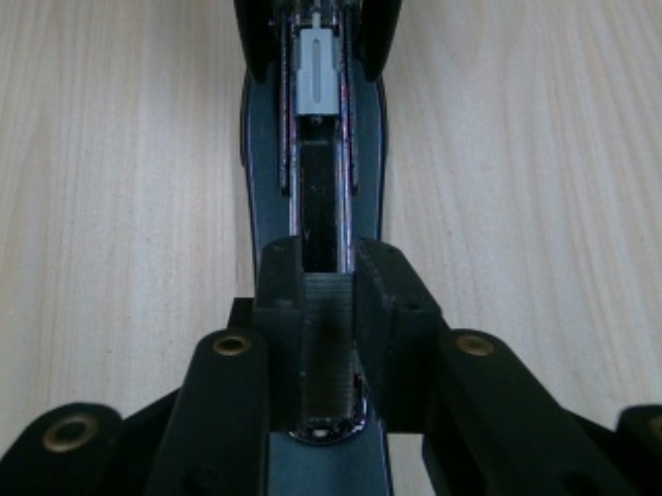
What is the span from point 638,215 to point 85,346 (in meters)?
0.204

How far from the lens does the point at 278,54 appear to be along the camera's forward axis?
5.84 inches

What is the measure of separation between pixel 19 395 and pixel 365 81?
0.161m

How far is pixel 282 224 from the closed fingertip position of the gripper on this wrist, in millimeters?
42

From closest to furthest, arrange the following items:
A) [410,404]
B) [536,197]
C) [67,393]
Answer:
[410,404], [67,393], [536,197]

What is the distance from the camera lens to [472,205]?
0.171 m

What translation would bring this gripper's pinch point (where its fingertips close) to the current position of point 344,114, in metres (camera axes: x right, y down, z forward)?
(0.006, -0.046, 0.020)

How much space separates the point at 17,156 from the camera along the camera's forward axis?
0.165m

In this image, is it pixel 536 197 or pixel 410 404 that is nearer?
pixel 410 404

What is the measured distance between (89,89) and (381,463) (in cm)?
17.5

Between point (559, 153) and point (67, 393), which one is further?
point (559, 153)

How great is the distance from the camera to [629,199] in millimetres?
176

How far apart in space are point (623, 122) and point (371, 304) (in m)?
0.155

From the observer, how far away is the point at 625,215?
0.571 ft

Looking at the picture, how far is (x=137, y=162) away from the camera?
0.167 m

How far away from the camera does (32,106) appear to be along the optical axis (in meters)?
0.170

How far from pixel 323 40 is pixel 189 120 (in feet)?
0.218

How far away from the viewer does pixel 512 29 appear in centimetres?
19.0

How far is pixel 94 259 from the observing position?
0.516 ft

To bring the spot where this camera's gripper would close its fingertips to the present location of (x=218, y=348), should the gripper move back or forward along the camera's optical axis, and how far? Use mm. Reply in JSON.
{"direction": "back", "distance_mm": 43}

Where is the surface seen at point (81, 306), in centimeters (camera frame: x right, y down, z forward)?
(-9.0, 2.1, 15.3)

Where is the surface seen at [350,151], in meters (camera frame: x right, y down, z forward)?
(0.005, -0.028, 0.134)

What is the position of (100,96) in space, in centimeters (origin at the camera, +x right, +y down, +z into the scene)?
(-9.3, -6.1, 17.3)

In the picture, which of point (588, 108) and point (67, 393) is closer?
point (67, 393)

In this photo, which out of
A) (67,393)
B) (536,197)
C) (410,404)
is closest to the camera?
(410,404)

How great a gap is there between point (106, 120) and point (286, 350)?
14.2 cm

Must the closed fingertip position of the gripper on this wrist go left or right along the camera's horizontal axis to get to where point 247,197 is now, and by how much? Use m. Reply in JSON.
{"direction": "left", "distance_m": 0.030}
